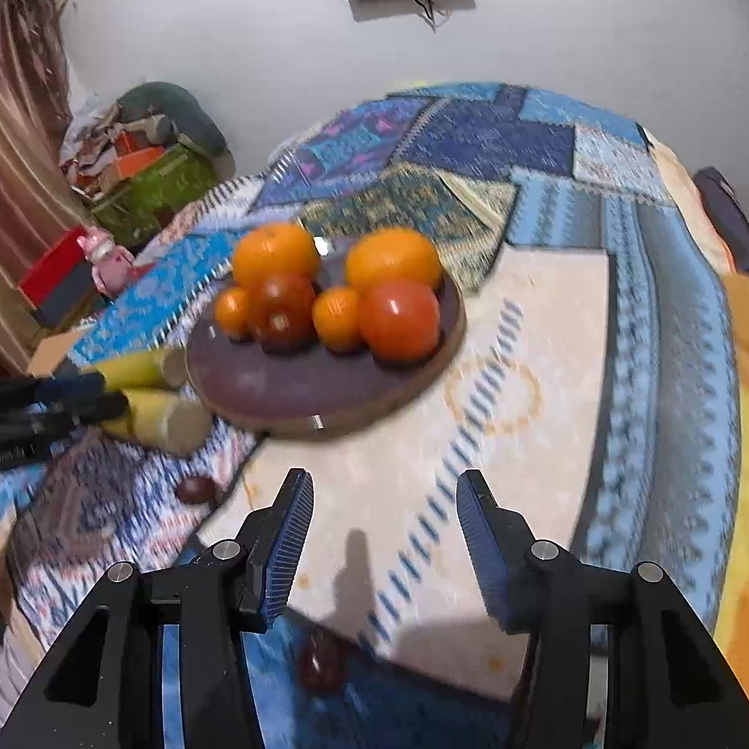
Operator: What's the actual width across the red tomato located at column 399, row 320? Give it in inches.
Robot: 1.7
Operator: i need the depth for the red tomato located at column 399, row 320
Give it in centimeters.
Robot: 19.0
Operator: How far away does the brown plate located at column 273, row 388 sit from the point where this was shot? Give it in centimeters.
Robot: 22.4
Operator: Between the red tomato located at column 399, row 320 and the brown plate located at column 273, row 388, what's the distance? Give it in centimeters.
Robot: 9.1
